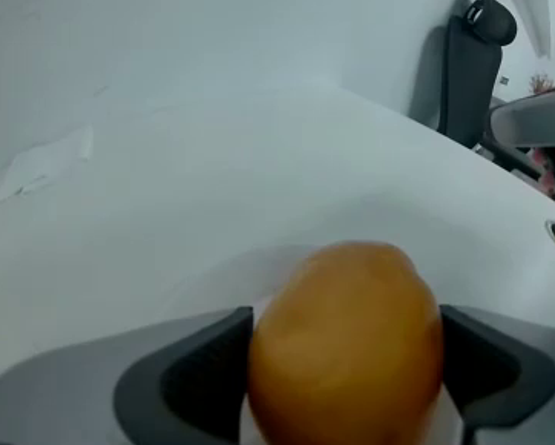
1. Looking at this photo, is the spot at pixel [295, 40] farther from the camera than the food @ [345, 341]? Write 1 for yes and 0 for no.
1
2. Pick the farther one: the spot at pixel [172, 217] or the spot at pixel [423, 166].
The spot at pixel [423, 166]
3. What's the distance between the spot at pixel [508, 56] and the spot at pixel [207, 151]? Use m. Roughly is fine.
1.76 m
